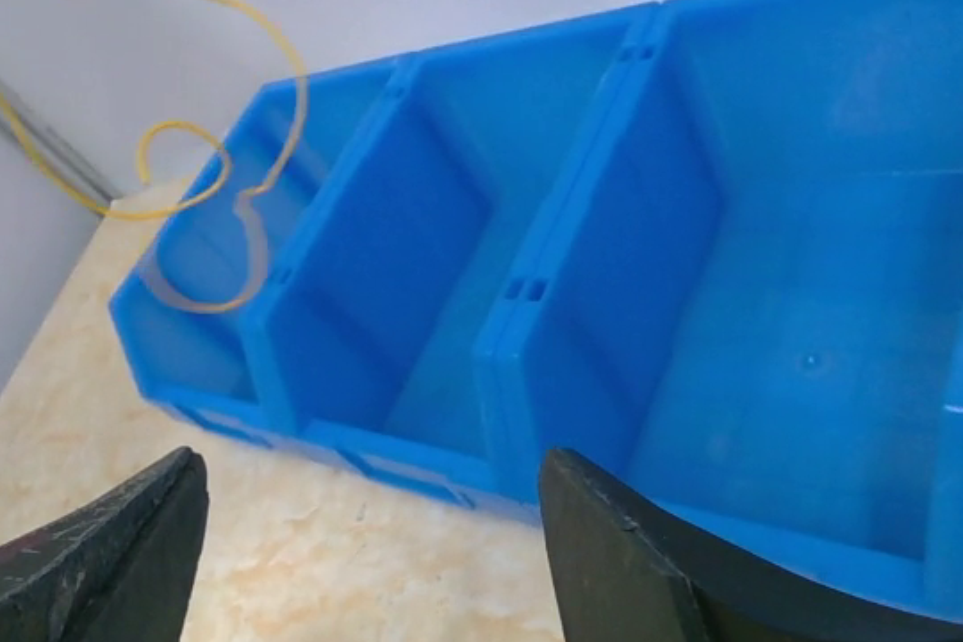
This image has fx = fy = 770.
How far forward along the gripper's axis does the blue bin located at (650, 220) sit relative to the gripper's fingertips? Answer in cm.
19.2
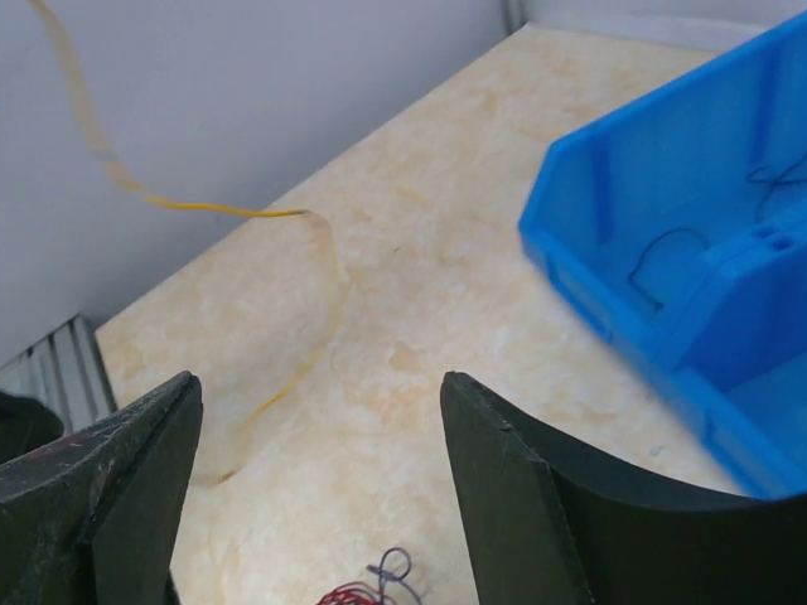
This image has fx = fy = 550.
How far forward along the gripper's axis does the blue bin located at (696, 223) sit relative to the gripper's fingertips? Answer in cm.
24.1
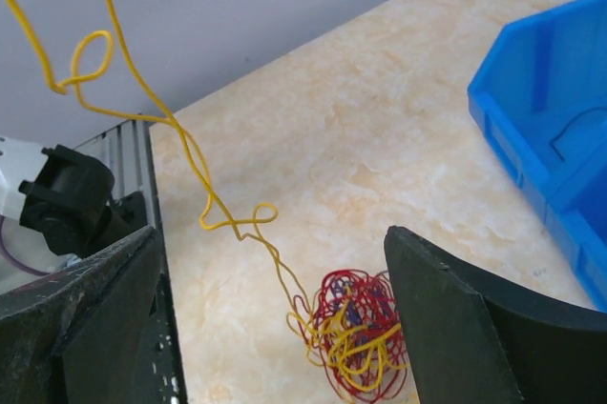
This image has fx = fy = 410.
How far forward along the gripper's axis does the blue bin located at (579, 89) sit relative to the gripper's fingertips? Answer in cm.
24.5
